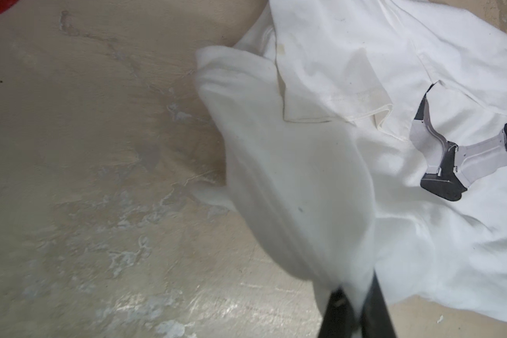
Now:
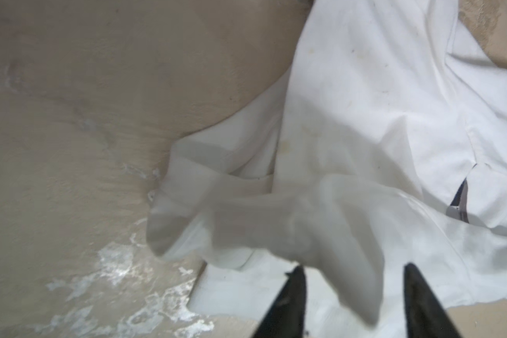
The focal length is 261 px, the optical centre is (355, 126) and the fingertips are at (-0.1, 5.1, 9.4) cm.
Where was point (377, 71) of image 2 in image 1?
out of view
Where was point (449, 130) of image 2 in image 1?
[403, 56]
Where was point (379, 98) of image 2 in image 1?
[339, 26]
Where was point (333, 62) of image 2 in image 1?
out of view
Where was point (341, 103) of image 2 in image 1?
[311, 26]
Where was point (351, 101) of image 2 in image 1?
[318, 26]
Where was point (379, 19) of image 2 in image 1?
out of view
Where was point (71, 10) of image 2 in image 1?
out of view
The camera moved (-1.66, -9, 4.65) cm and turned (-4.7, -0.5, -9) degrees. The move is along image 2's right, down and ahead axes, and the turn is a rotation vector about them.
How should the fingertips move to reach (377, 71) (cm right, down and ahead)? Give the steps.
Match in image 1: out of view, so can't triangulate
Estimated depth ≈ 17.3 cm
Right of the camera ≈ 1.5 cm
Down from the camera ≈ -3.4 cm
Offset = (right, down, depth) - fingertips = (1.5, -3.4, 17.3) - (-0.1, 5.1, 9.4) = (1.6, -8.5, 7.9) cm
Is that point where the fingertips would close? no
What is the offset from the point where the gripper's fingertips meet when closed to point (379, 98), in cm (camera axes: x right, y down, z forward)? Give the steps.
Match in image 1: (339, 26)
Lens distortion: small
With the camera's turn undone = (339, 26) rotated by (4.7, 0.5, 9) degrees = (359, 0)
Parallax in y = 0 - 98 = -98 px
Pixels from centre = 0 - 126 = -126 px
Depth = (focal length × move down - pixels from centre × move ahead) / parallax = (261 × (-9) - (-126) × 4.65) / (-98) = (-2349 - (-585.9)) / (-98) = -1763.1 / (-98) = 18.0 cm
Right of the camera = (x - centre x) × depth / focal length = (379 - 355) × 18.0 / 261 = 1.7 cm
Down from the camera = (y - centre y) × depth / focal length = (98 - 126) × 18.0 / 261 = -1.9 cm
Offset = (right, down, depth) - fingertips = (1.7, -1.9, 18.0) - (-0.1, 5.1, 9.4) = (1.8, -7.0, 8.6) cm
Is that point where the fingertips would close? no
